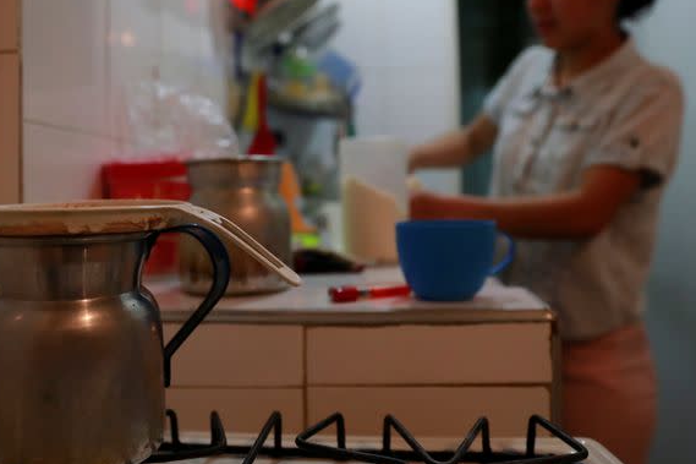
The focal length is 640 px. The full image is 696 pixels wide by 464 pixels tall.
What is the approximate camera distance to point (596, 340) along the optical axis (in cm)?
124

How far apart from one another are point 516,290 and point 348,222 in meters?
0.40

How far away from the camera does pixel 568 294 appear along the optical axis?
1.24 meters

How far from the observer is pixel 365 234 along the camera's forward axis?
112 centimetres

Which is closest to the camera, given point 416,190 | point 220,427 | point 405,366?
point 220,427

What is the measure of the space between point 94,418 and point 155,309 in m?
0.08

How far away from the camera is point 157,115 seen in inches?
38.9

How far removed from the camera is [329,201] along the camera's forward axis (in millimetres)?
1872

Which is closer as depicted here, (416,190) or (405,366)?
(405,366)

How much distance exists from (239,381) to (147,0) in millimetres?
661

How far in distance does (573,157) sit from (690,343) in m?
0.72

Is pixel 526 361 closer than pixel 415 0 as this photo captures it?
Yes

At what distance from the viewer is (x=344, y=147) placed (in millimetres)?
1140

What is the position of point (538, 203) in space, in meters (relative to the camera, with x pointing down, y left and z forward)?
(-0.05, -0.33, 1.14)

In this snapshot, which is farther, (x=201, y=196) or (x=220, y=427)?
(x=201, y=196)

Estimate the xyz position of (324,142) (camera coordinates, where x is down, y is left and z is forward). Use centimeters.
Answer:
(-28, 7, 199)

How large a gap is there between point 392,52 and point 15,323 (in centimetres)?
184

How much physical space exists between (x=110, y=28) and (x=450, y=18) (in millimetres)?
1422

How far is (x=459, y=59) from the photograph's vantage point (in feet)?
7.29

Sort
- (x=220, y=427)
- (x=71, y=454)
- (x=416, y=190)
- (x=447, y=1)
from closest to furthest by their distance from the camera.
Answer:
1. (x=71, y=454)
2. (x=220, y=427)
3. (x=416, y=190)
4. (x=447, y=1)

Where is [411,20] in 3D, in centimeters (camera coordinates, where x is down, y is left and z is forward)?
(-69, -21, 206)

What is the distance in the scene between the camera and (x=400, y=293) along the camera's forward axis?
31.0 inches

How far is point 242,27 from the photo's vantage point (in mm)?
1582
